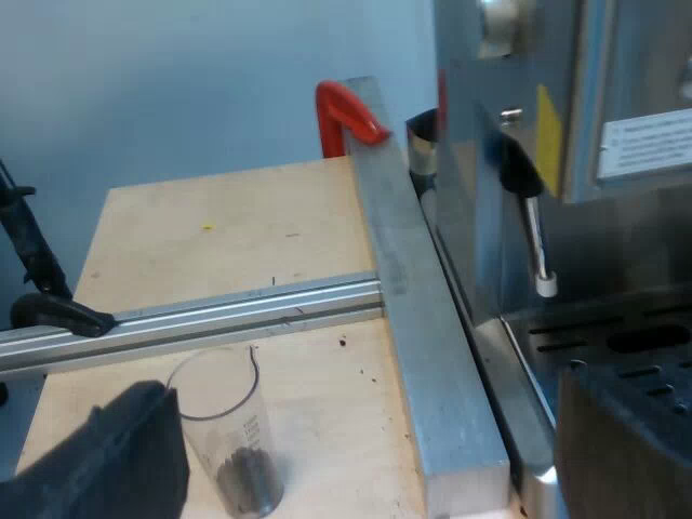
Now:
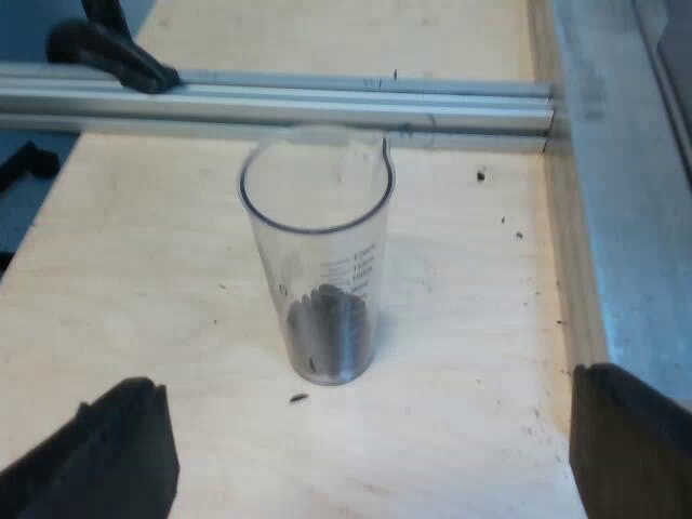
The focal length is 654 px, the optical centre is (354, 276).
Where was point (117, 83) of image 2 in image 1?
[69, 334]
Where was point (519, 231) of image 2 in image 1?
[373, 377]
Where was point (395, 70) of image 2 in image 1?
[273, 277]
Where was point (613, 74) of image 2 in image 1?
[410, 259]
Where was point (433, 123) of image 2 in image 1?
[302, 313]
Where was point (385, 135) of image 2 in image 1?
[270, 328]
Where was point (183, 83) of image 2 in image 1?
[118, 323]
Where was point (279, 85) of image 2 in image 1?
[188, 310]
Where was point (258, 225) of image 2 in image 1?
[182, 421]
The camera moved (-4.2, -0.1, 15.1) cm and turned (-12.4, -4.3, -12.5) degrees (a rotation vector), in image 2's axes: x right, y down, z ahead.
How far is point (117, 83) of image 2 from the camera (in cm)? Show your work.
In image 1: (69, 334)
Lens distortion: small
Corrected for the turn = (69, 334) rotated by (12.4, 4.3, 12.5) degrees = (132, 136)
Shift in y = 136 - 83 = 53 px
Pixels from centre = 136 - 276 = -140 px
Depth = (focal length * move down - pixels from centre * move ahead) / shift = (654 * (-0.1) - (-140) * 15.1) / 53 = (-65.4 - (-2114)) / 53 = 2048.6 / 53 = 38.7 cm
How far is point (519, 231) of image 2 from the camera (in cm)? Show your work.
In image 1: (373, 377)
Lens distortion: small
Corrected for the turn = (373, 377) rotated by (12.4, 4.3, 12.5) degrees = (415, 243)
Shift in x = 415 - 519 = -104 px
Pixels from centre = 415 - 354 = 61 px
Depth = (focal length * move right - pixels from centre * move ahead) / shift = (654 * (-4.2) - 61 * 15.1) / (-104) = (-2746.8 - 921.1) / (-104) = -3667.9 / (-104) = 35.3 cm
